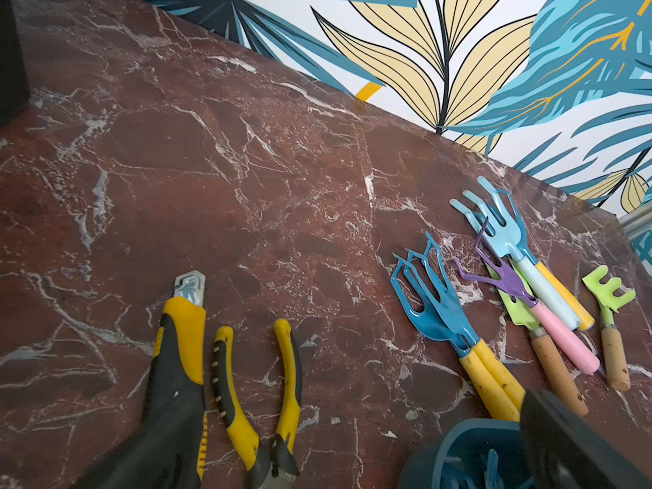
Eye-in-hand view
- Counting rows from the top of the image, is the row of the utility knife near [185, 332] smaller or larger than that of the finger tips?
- Smaller.
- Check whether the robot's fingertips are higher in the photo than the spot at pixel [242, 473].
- Yes.
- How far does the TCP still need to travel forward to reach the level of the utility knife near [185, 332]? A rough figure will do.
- Roughly 11 cm.
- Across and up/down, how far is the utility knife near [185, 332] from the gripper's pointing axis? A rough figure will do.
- 12 cm left and 8 cm down.
